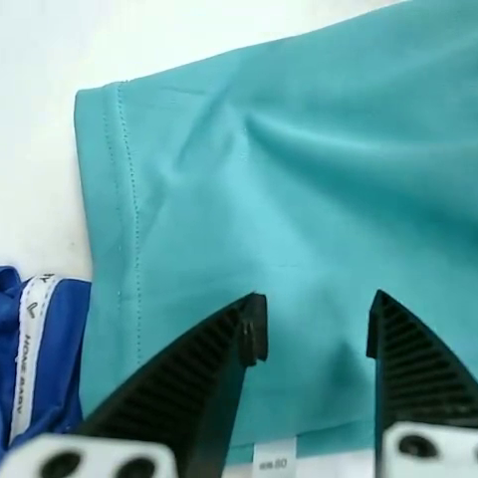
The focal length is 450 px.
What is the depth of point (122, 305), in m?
0.17
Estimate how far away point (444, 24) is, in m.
0.17
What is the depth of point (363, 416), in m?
0.14
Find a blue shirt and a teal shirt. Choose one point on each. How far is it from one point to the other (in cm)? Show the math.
Blue shirt: pixel (17, 359), depth ≈ 16.8 cm
Teal shirt: pixel (365, 160), depth ≈ 16.6 cm
Gap in the image plane ≈ 14.9 cm
Depth gap = 16.8 - 16.6 = 0.2 cm
Total distance = sqrt(gap in the image plane^2 + depth gap^2) = sqrt(14.9^2 + 0.2^2) = 14.9 cm
